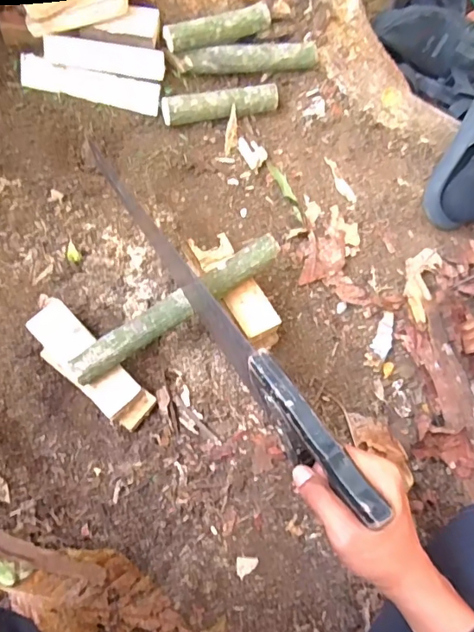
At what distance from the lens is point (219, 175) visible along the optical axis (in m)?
0.712

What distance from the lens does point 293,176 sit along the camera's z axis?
0.743 meters

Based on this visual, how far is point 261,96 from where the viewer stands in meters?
0.715

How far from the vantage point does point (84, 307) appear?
632 millimetres

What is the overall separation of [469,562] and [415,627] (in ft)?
0.333

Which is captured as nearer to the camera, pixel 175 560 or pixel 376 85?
pixel 175 560

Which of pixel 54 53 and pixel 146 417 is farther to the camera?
pixel 54 53

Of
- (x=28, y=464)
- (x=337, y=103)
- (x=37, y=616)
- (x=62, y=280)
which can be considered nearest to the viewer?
(x=37, y=616)

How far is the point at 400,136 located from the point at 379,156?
0.179 feet

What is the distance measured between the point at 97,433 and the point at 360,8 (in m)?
0.751

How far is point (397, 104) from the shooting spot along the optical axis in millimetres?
790

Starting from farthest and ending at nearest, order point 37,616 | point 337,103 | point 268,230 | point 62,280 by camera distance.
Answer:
point 337,103, point 268,230, point 62,280, point 37,616

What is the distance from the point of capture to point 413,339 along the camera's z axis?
69.1 centimetres

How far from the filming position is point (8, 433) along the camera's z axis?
0.578m

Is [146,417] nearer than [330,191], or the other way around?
[146,417]

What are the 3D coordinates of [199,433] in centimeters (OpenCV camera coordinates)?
(-4.7, 14.8, 60.2)

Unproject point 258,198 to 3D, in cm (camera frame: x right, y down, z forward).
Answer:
(3.2, -17.4, 72.2)

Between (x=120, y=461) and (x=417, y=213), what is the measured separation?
0.596m

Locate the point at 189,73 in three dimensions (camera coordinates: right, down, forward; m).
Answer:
(-0.070, -0.355, 0.721)

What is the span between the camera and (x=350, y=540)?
1.211 ft

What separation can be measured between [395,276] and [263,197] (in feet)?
0.771

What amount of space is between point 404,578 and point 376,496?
0.209 feet

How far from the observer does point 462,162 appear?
0.763 m
